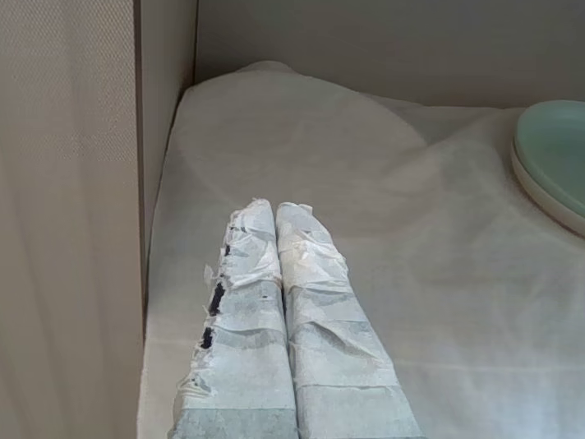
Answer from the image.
Q: How much distance separates the camera from the spot at (x=435, y=181)?
(A) 69.0cm
(B) 48.6cm
A: B
Q: How much distance separates the camera from the spot at (x=447, y=113)?
(A) 62.0cm
(B) 15.4cm
(C) 24.5cm
(D) 39.0cm
A: A
Q: How much distance separates the camera from the spot at (x=127, y=409)?
(A) 31.1cm
(B) 44.6cm
A: B
